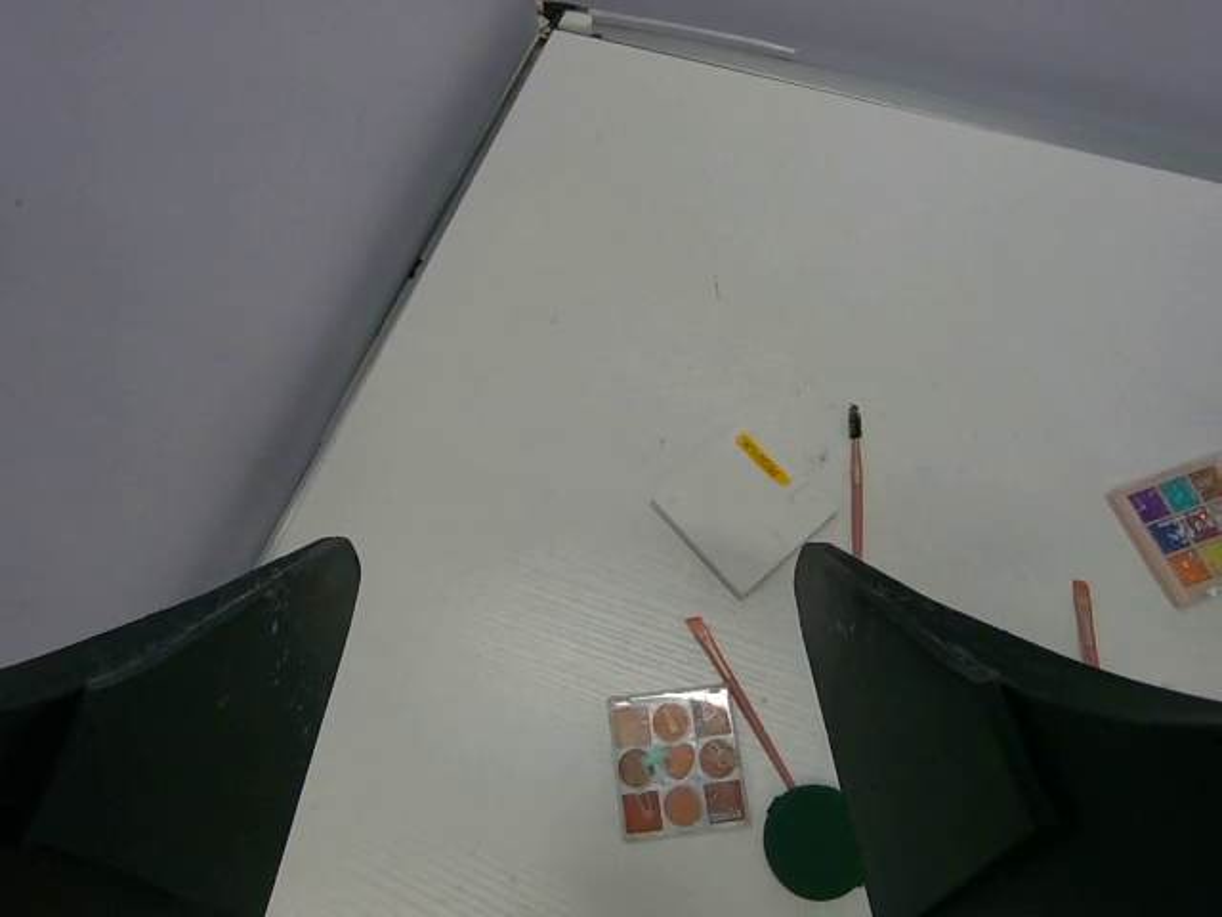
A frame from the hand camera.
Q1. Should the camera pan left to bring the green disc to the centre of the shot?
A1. no

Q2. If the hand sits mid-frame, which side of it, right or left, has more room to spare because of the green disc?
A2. left

